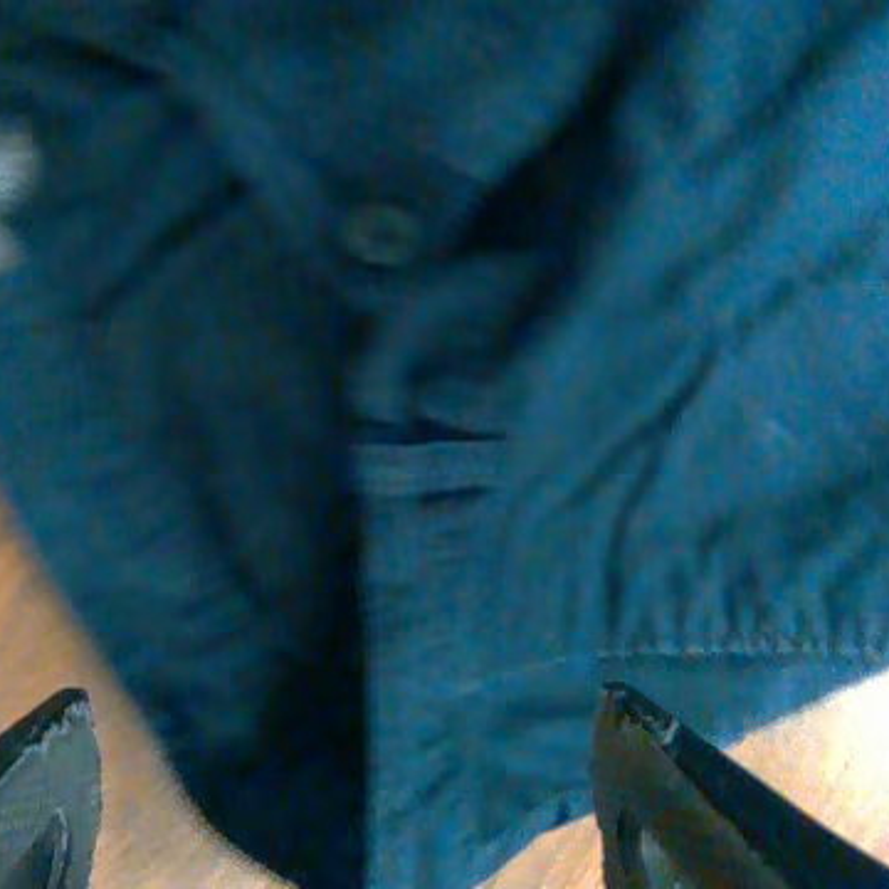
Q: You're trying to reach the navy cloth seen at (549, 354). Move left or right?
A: right
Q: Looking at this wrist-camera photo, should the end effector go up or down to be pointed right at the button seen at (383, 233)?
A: up
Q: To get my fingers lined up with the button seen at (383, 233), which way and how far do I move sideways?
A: right by 10 mm
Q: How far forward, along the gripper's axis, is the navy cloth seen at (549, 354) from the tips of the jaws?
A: approx. 135 mm
